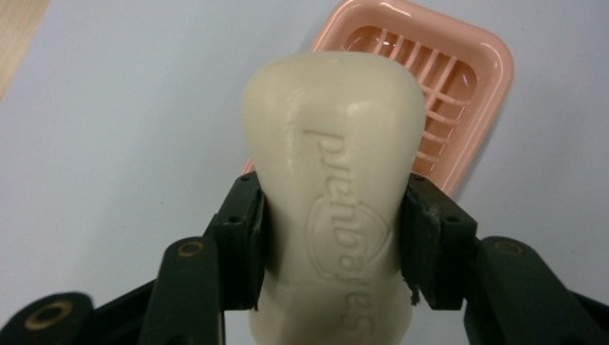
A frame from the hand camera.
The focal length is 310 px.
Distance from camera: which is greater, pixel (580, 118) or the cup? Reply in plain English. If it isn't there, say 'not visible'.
not visible
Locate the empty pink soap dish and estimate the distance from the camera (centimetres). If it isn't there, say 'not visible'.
(460, 65), 15.1 cm
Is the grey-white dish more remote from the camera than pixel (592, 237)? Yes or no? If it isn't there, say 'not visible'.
not visible
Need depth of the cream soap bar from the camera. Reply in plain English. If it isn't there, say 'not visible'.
That's 7.9 cm.
